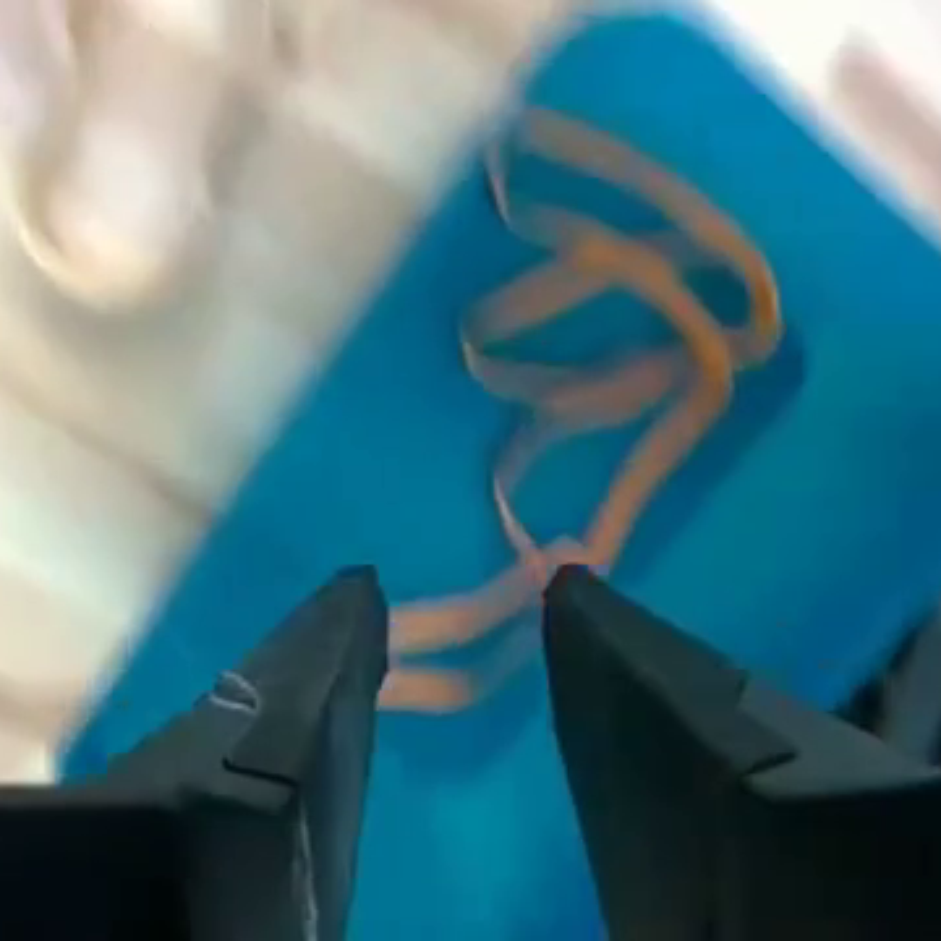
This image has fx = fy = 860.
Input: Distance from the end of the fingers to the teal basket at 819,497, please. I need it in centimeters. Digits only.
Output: 15.8
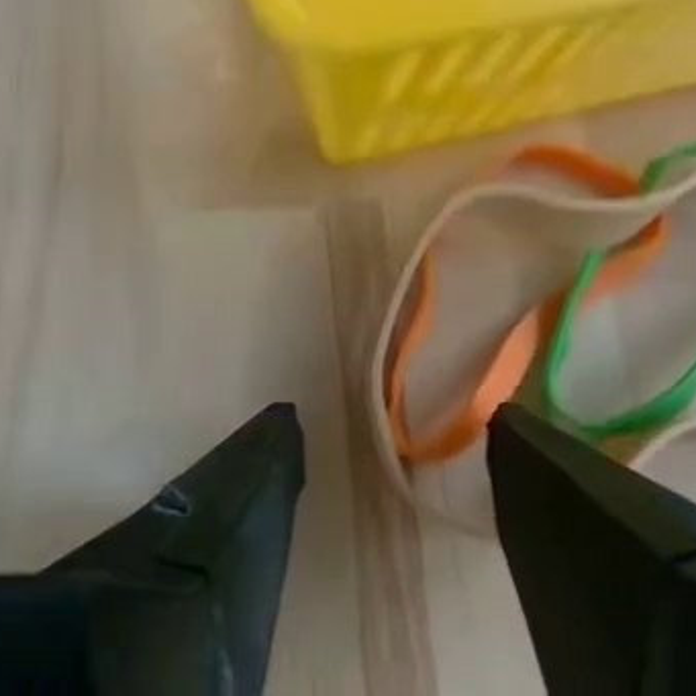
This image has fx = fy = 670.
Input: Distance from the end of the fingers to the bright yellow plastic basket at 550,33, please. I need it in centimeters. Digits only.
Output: 6.3
